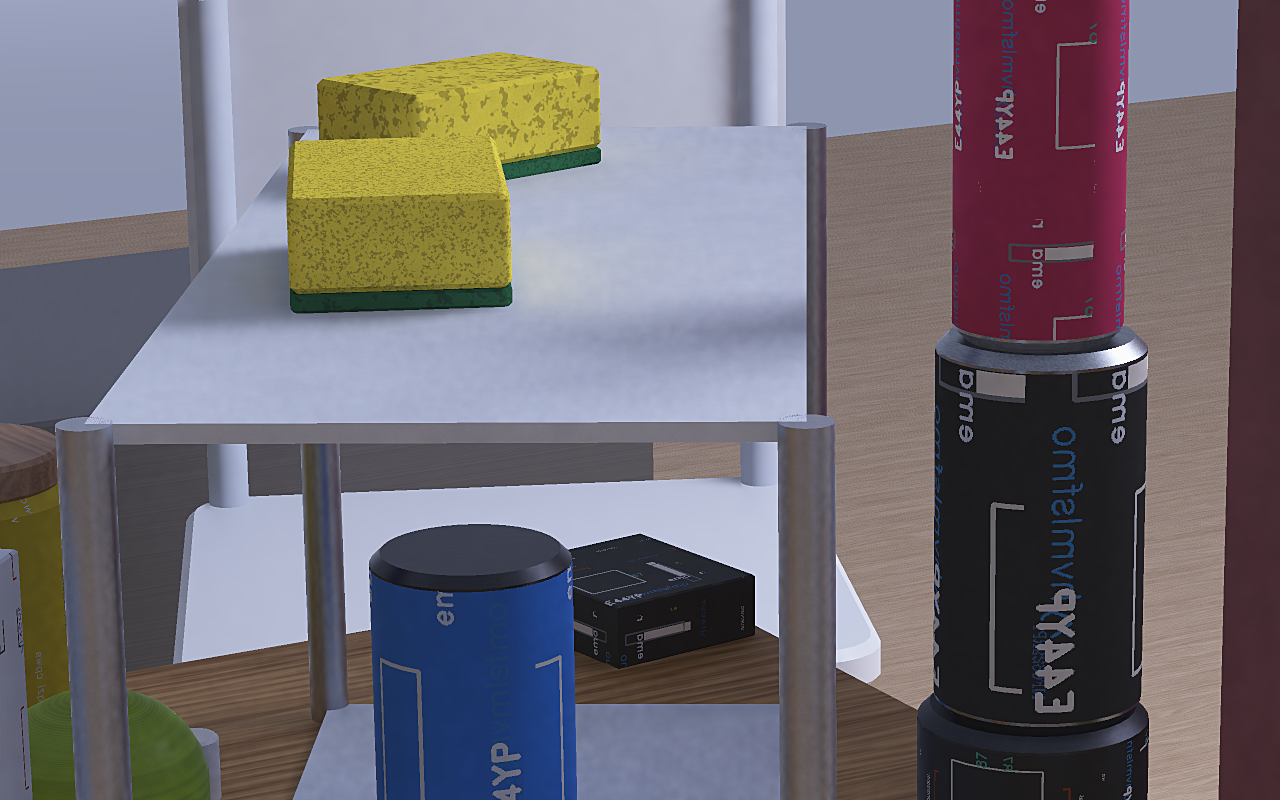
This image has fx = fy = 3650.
Quick check: how far is the can near (1039, 534) from the sponge near (398, 225), in meters?
Just about 0.22 m.

Does the can near (1039, 534) fall at a range of less than 2 m from the camera? Yes or no?
yes

Which object, the box near (655, 601) or the sponge near (398, 225), has more distance to the camera?
I'd go with the box.

Straight-line distance, pixel (63, 423) to the box near (655, 601), in meters?
Somewhere around 0.59 m.

Depth of pixel (63, 423) from the viewer, in meters?
1.00 m.

How far is pixel (1016, 366) from where the picture was taken, in meters?
Looks like 1.11 m.

